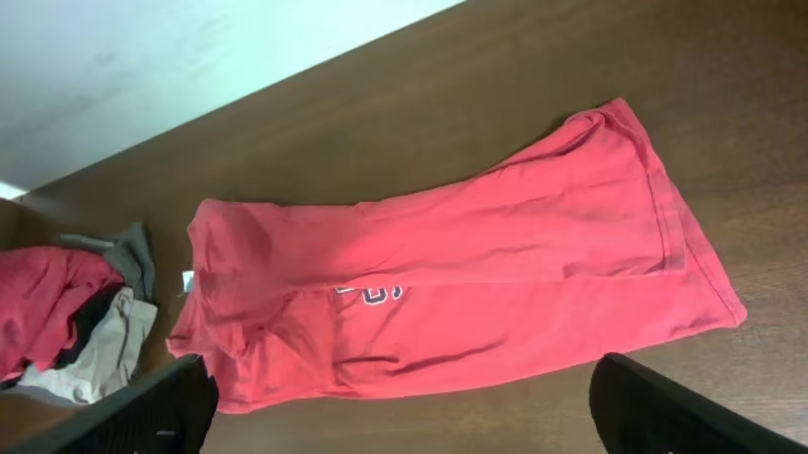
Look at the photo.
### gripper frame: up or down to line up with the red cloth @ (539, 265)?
Down.

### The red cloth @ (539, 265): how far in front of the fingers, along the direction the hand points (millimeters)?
Around 322mm.

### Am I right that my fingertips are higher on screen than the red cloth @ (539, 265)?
No.

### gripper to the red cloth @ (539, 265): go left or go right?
Right.

